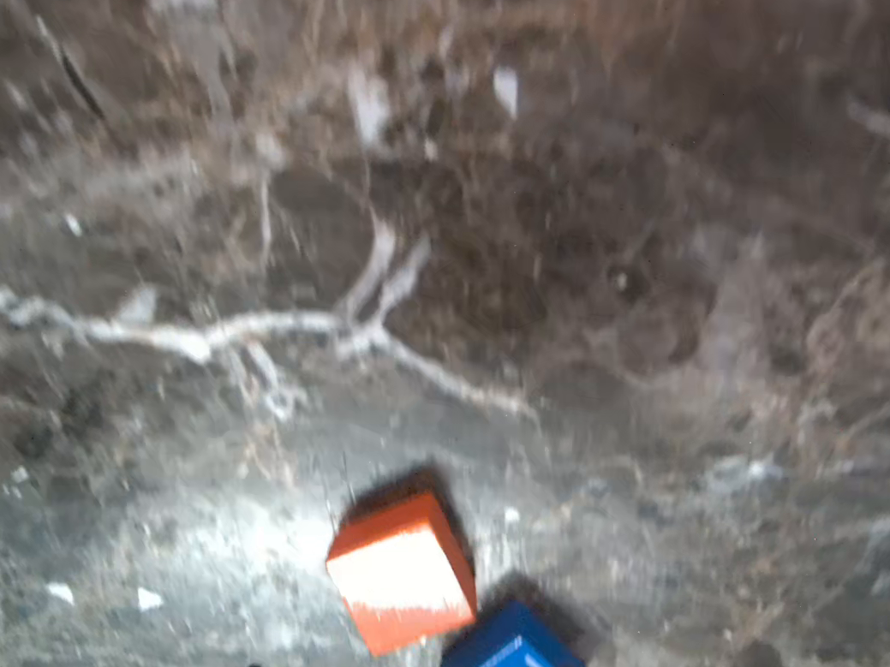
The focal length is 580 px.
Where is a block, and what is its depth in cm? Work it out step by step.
Location: (399, 567)
Edges: (345, 602), (461, 550)
Apparent size = sqrt((461 - 345)**2 + (602 - 550)**2) = 127 px
Actual size ~ 3.2 cm
Depth = focal length * actual size / apparent size = 580 * 3.2 / 127 = 14.6 cm
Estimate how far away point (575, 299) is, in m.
0.138
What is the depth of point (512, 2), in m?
0.124
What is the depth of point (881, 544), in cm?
14.5
